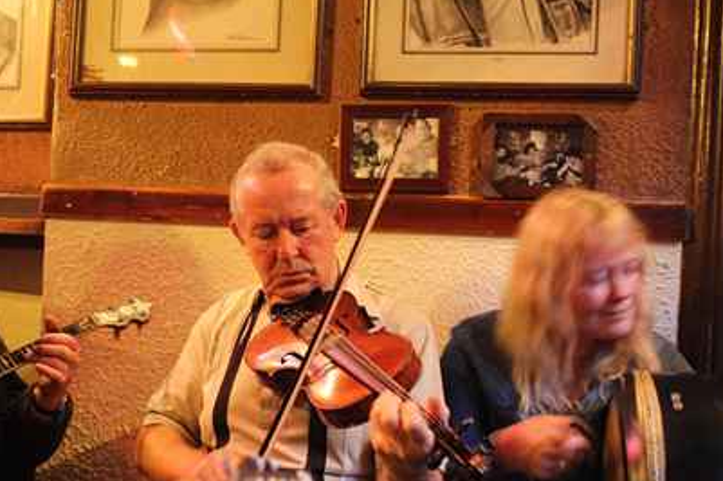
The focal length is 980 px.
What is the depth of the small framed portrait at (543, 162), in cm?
218.0
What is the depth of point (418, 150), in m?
2.238
